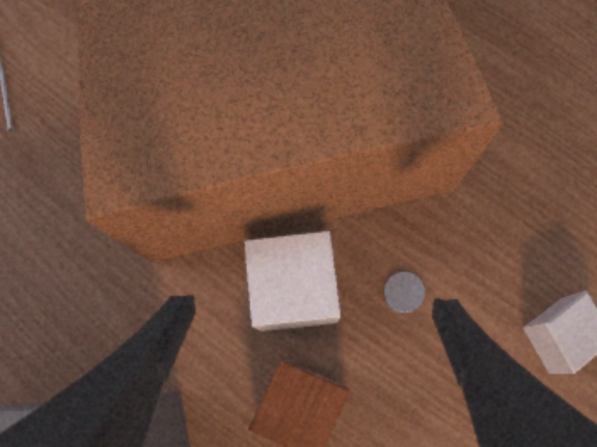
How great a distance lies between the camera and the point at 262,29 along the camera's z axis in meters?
0.194

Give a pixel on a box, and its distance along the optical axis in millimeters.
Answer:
[262,50], 191 millimeters

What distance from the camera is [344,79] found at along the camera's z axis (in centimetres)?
18.6

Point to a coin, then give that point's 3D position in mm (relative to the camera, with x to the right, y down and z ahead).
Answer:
[403, 293], at (53, 35, 239)

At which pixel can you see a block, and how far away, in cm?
(300, 410), 19.2 cm

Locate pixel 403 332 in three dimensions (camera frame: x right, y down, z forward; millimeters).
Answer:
(52, 54, 236)

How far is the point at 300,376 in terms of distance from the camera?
19.6 centimetres

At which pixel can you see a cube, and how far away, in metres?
(291, 281), 0.207 metres

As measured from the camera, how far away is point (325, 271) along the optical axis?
0.208 m

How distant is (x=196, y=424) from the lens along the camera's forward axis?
0.227m

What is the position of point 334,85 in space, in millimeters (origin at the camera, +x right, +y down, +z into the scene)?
(14, -53, 185)

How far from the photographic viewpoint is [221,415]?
0.746ft

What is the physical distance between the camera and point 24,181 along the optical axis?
0.267 m

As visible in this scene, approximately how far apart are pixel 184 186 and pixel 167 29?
2.94 inches

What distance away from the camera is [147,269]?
0.249 m
